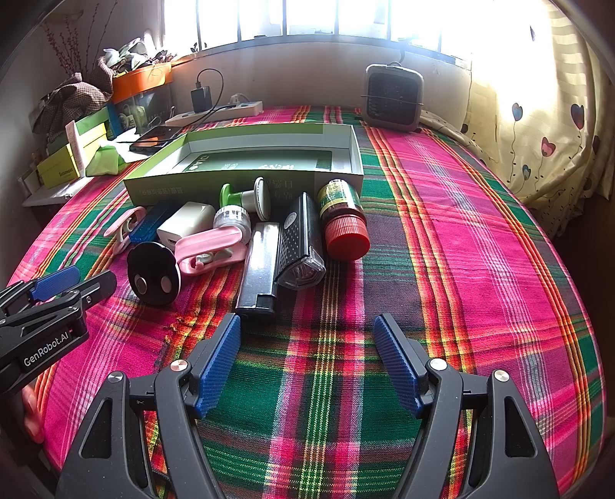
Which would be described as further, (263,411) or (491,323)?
(491,323)

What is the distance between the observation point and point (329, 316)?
0.416ft

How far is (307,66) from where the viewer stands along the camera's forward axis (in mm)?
479

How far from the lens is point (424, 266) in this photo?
0.151m

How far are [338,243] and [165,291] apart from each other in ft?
0.360

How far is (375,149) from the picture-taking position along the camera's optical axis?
0.300 meters

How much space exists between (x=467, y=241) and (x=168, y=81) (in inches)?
33.70

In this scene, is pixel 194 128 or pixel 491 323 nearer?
pixel 491 323

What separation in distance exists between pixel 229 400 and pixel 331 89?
677 millimetres

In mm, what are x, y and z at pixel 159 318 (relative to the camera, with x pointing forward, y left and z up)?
(124, 91, -38)

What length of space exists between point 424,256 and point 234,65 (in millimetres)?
711

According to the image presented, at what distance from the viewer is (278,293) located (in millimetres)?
138

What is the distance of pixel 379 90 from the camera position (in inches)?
13.51

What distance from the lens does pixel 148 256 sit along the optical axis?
12.2 cm

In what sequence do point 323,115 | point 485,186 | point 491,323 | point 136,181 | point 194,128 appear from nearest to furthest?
point 491,323 → point 136,181 → point 485,186 → point 194,128 → point 323,115

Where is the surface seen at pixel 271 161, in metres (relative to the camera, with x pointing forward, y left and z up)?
(0.261, 0.041, 0.114)

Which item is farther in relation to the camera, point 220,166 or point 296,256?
point 220,166

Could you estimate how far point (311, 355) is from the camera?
0.112m

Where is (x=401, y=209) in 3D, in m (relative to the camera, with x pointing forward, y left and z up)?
(0.197, -0.085, 0.043)

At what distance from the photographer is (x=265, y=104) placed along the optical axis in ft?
1.862

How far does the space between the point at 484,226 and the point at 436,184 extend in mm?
78

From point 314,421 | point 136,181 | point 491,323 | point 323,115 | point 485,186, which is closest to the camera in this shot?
point 314,421

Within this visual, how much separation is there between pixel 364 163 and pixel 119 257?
281 mm
